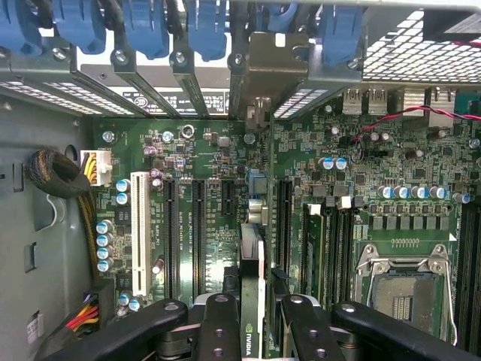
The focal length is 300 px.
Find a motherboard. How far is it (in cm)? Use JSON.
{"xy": [359, 217], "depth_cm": 22.1}
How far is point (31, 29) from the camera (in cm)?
9.1
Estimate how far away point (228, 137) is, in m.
0.213
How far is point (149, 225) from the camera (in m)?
0.211
